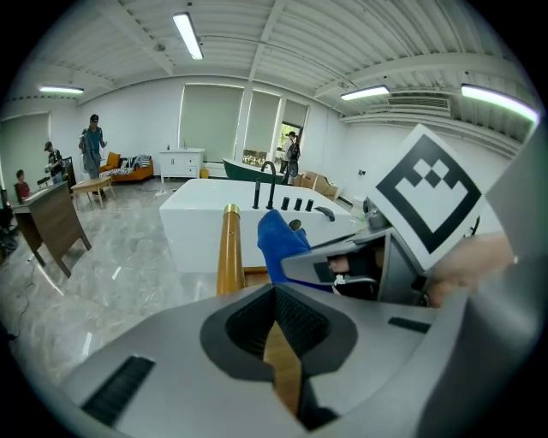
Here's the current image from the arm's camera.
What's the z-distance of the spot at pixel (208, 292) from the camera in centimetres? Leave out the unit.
79.3

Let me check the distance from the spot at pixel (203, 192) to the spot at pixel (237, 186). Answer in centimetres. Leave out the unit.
32.9

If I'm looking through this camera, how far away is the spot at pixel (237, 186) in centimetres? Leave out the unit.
112.7

